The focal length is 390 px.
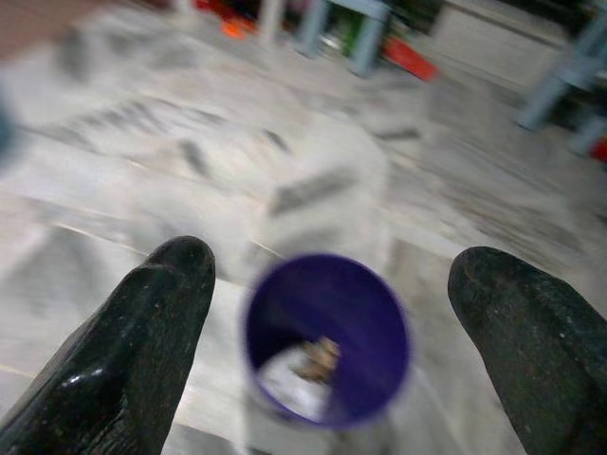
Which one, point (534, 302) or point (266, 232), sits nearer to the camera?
point (534, 302)

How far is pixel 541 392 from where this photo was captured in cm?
6.8

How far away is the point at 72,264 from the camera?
2.922 ft

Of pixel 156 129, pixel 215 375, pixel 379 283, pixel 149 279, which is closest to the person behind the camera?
pixel 149 279

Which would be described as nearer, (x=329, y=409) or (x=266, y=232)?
(x=329, y=409)

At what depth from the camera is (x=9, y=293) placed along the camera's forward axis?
2.733 feet

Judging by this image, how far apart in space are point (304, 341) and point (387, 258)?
15.28 inches

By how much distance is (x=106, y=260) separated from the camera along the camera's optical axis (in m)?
0.915

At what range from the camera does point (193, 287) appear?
8.5cm

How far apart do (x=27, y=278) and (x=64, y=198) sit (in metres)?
0.224

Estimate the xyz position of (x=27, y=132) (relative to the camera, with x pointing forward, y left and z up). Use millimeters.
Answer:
(1063, 787, 275)

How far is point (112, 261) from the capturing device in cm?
91.6

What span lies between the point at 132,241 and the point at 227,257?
23.7 cm

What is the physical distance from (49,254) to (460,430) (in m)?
1.047

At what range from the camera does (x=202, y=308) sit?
97mm

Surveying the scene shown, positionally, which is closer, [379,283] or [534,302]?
[534,302]

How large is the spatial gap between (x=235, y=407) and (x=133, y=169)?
2.304ft

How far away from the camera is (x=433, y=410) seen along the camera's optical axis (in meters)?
0.906

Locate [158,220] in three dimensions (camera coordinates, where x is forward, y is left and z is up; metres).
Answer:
(1.003, 0.392, 0.025)

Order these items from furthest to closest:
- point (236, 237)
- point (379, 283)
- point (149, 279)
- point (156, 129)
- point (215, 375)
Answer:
point (156, 129) > point (236, 237) > point (215, 375) > point (379, 283) > point (149, 279)

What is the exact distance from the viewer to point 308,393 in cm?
82.8

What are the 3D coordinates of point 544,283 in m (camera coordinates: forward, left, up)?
(0.075, -0.047, -0.011)

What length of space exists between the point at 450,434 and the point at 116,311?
3.314ft
